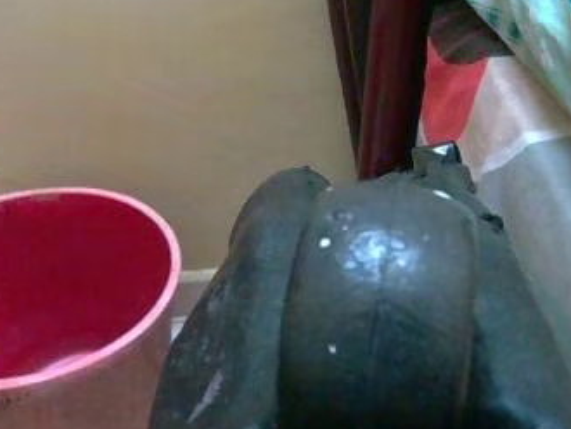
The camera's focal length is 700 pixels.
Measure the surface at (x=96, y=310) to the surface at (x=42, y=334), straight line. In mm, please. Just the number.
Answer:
77
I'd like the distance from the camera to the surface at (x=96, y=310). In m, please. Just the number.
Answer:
0.910
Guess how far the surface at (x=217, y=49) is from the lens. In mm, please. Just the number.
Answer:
758
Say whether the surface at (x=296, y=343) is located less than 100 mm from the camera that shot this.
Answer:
Yes
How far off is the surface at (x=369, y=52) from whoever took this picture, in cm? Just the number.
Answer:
66.3
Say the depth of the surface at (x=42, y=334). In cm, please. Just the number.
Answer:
91.9
